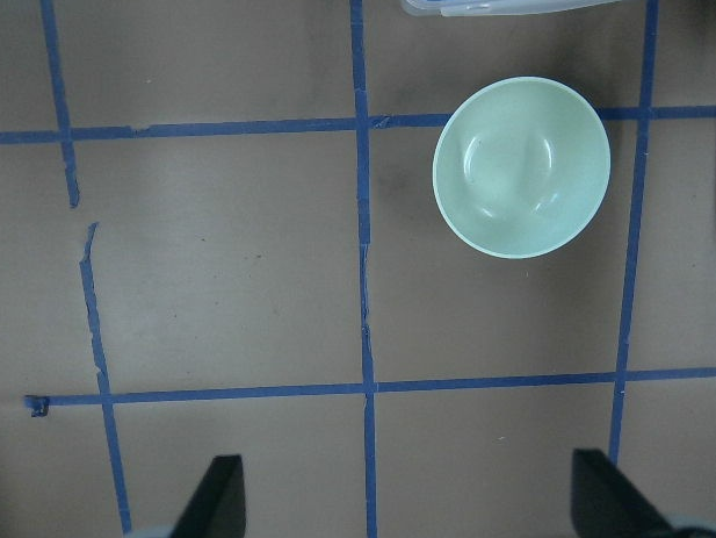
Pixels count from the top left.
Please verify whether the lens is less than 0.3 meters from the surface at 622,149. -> Nope.
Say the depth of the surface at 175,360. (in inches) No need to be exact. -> 20 inches.
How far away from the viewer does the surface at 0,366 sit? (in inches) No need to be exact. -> 20 inches.
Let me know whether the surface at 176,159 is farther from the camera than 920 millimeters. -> Nope.
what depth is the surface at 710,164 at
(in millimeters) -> 464 millimeters.
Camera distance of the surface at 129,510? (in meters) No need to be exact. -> 0.54 meters.
